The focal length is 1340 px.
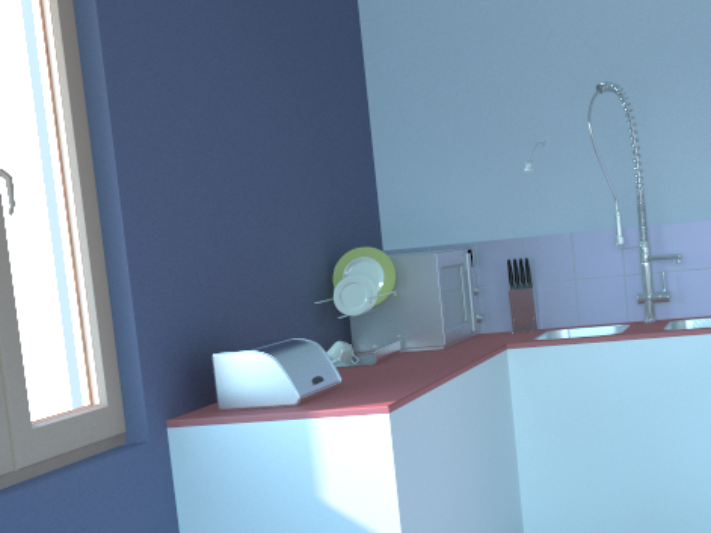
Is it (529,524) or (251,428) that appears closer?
(251,428)

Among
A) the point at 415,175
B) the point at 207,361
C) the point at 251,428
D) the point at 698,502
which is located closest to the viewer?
the point at 251,428

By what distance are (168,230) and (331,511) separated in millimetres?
871

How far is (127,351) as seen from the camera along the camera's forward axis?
134 inches

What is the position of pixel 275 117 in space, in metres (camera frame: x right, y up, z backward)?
(-0.26, 0.49, -4.48)

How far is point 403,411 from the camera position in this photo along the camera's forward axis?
3.44m

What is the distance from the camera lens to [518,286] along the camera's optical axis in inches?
209

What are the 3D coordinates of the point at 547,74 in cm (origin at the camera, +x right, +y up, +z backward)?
(75, 75, -530)

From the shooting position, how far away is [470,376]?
165 inches

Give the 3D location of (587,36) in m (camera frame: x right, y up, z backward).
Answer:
(0.91, 0.89, -5.24)

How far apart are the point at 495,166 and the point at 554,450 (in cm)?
124

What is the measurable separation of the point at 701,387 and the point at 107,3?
239cm

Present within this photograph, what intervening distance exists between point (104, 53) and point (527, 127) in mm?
2324

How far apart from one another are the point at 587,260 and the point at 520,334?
414 millimetres

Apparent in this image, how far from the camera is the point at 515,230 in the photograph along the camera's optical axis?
536cm

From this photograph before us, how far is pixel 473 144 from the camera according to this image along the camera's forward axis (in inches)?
212

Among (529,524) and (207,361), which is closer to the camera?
(207,361)

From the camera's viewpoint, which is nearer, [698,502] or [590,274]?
[698,502]

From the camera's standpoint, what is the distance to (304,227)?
464cm

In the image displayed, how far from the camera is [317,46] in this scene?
4.97 meters

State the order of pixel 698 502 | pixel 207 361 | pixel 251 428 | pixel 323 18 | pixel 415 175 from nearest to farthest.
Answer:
pixel 251 428 → pixel 207 361 → pixel 698 502 → pixel 323 18 → pixel 415 175

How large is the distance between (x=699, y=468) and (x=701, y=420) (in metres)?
0.17

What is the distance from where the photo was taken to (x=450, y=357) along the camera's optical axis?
4.49 meters
